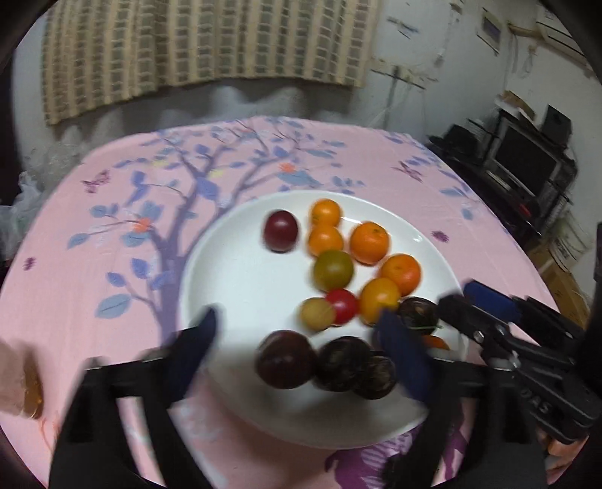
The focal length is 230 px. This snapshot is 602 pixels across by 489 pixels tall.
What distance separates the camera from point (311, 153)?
40.8cm

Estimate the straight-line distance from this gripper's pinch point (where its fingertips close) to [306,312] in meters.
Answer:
0.033

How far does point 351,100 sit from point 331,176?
0.793m

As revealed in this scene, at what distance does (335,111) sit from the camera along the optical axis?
2.993 feet

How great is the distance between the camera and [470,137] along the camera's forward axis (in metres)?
0.821

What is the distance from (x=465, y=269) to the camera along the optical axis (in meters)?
0.250

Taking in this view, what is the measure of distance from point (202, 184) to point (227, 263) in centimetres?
15.9

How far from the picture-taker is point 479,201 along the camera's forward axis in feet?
1.202

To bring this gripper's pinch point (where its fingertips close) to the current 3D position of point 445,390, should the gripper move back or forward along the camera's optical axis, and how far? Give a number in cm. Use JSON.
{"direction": "back", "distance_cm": 7.8}

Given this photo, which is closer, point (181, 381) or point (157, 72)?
point (181, 381)

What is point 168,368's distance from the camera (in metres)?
0.063

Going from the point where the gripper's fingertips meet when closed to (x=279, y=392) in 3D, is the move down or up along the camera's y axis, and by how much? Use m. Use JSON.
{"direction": "down", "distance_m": 0.067}

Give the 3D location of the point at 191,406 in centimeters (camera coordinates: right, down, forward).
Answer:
(-7.8, 11.7, 12.7)

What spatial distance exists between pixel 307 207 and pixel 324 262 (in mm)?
94

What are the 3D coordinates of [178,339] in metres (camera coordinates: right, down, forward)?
(-0.047, 0.036, 0.077)

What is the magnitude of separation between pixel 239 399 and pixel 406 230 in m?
0.240

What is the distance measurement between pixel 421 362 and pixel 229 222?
0.198 meters

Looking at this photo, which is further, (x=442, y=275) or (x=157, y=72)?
(x=157, y=72)

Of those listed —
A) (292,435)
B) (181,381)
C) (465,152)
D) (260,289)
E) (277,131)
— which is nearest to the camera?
(181,381)

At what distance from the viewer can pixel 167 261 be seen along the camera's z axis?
211mm

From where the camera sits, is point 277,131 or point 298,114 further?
point 298,114

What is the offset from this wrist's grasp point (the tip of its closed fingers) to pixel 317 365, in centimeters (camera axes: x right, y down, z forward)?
(1.3, 4.3, 0.9)

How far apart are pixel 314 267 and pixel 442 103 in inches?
53.13

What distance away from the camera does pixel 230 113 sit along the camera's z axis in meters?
0.818

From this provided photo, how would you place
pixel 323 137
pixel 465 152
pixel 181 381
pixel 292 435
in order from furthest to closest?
pixel 465 152 > pixel 323 137 > pixel 292 435 > pixel 181 381

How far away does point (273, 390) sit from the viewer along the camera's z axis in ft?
0.458

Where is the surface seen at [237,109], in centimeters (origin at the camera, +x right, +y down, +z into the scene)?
(-25.1, -57.3, 81.3)
